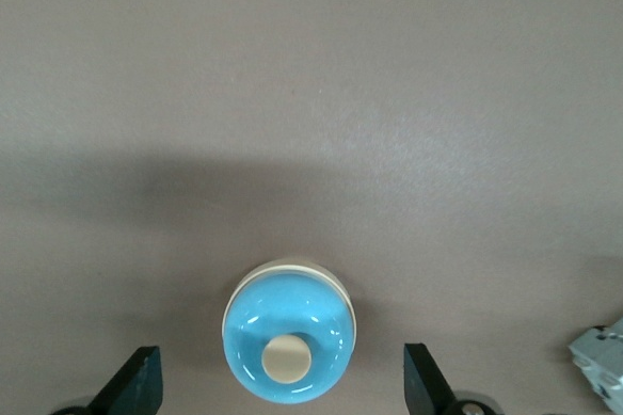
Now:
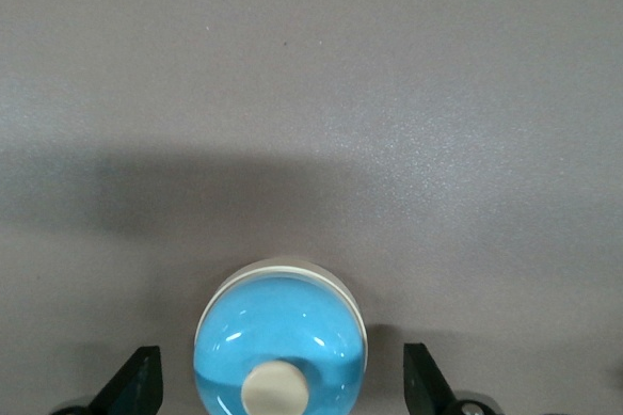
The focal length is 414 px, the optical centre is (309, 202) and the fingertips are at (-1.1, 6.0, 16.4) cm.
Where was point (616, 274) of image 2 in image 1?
[552, 272]
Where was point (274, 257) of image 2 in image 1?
[284, 257]
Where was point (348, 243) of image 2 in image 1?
[342, 247]
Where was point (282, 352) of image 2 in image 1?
[291, 329]
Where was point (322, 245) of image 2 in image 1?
[322, 249]
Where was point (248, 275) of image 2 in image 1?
[264, 272]
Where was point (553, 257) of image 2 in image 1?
[503, 258]
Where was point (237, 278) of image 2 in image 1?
[255, 274]
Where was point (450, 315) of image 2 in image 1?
[422, 304]
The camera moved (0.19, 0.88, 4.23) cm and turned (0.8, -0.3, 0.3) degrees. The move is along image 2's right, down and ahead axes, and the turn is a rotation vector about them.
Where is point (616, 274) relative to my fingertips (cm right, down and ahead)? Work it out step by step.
In image 1: (552, 272)
Lens distortion: small
Without the rotation = (552, 272) rotated by (-0.8, 0.3, -0.3) degrees = (556, 277)
Shift in x = 556 − 616 = -60 px
Pixels from centre = 556 − 309 = 247 px
Depth = (focal length × move right − pixels from centre × move ahead) ÷ shift = (414 × 0.19 − 247 × 4.23) ÷ (-60) = (78.66 − 1044.81) ÷ (-60) = -966.15 ÷ (-60) = 16.1 cm
Right of the camera = (x − centre x) × depth ÷ focal length = (616 − 309) × 16.1 ÷ 414 = 11.9 cm
Down from the camera = (y − centre y) × depth ÷ focal length = (274 − 202) × 16.1 ÷ 414 = 2.8 cm
Offset = (right, down, depth) − fingertips = (11.9, 2.8, 16.1) − (-1.1, 6.0, 16.4) = (13.0, -3.2, -0.3) cm
Is that point where the fingertips would close? no
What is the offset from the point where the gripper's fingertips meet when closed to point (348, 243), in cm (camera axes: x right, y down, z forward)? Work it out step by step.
In image 1: (342, 247)
Lens distortion: small
Without the rotation = (342, 247) rotated by (-0.8, 0.3, -0.3) degrees = (344, 253)
Shift in y = 253 − 243 = 10 px
Pixels from centre = 253 − 202 = 51 px
Depth = (focal length × move down − pixels from centre × move ahead) ÷ shift = (414 × 0.88 − 51 × 4.23) ÷ 10 = (364.32 − 215.73) ÷ 10 = 148.59 ÷ 10 = 14.9 cm
Right of the camera = (x − centre x) × depth ÷ focal length = (348 − 309) × 14.9 ÷ 414 = 1.4 cm
Down from the camera = (y − centre y) × depth ÷ focal length = (243 − 202) × 14.9 ÷ 414 = 1.5 cm
Offset = (right, down, depth) − fingertips = (1.4, 1.5, 14.9) − (-1.1, 6.0, 16.4) = (2.5, -4.5, -1.5) cm
Is that point where the fingertips would close? no
